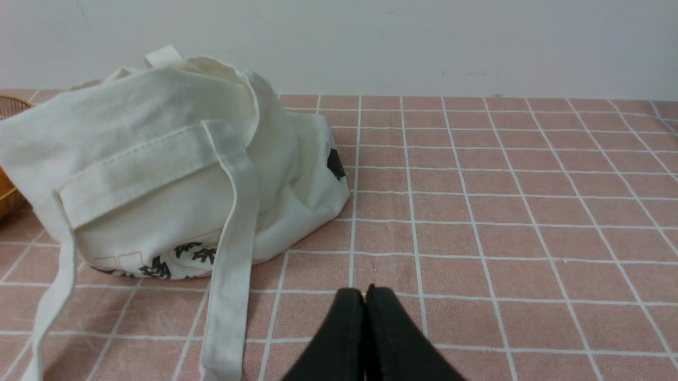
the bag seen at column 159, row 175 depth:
10.5 inches
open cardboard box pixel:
no open cardboard box in this image
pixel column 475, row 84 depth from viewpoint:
21.0 inches
